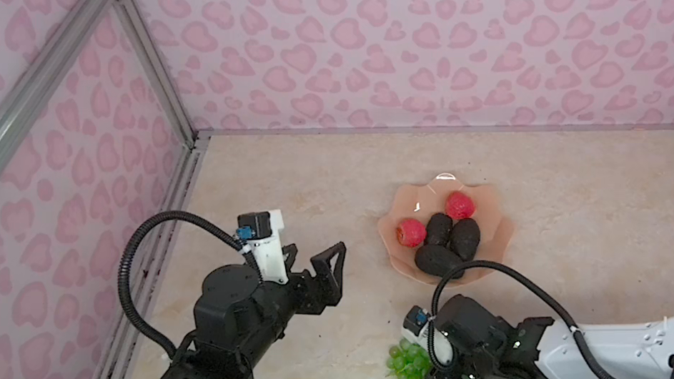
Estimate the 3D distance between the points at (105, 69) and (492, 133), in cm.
79.0
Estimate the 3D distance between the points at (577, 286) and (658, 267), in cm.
16.6
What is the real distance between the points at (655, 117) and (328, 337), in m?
0.890
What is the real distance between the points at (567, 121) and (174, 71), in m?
0.884
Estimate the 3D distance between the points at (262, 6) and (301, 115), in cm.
28.2
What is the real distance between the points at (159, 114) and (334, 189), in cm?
42.5
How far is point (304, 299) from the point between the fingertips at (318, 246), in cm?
10.6
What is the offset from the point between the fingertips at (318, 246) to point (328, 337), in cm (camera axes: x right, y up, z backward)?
-1.3, -17.9, -16.8
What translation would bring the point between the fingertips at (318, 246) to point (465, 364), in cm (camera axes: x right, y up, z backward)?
20.7, -16.3, 0.8
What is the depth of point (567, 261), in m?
1.016
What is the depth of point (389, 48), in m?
1.110
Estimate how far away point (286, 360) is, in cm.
89.2
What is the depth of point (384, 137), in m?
1.230
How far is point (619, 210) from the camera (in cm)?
109.4
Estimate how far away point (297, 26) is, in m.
1.064
